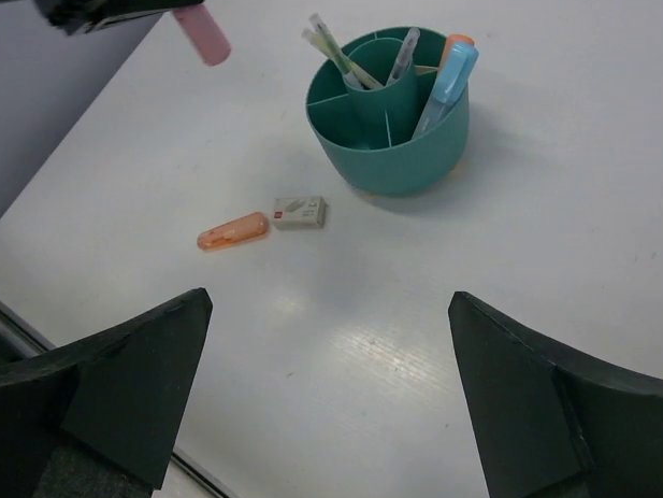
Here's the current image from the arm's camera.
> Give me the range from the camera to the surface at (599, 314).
0.327 meters.
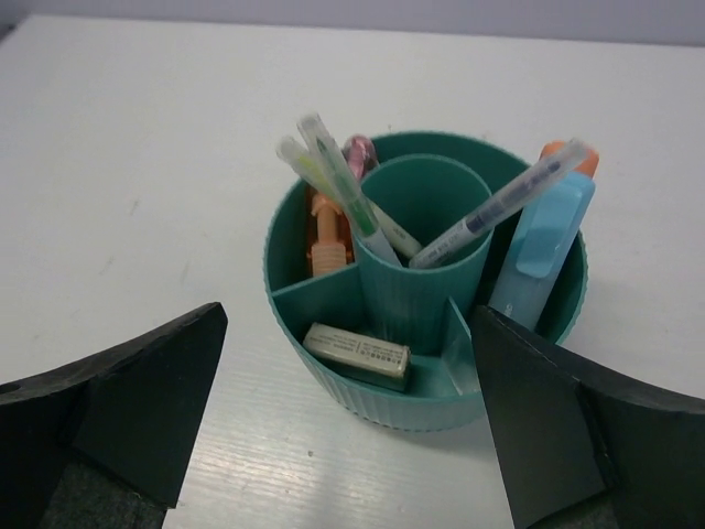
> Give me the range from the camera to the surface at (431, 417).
0.186 meters.
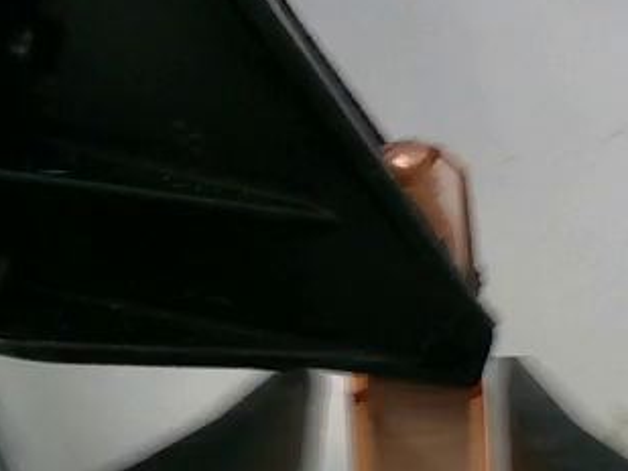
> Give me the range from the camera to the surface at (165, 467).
0.094 meters.
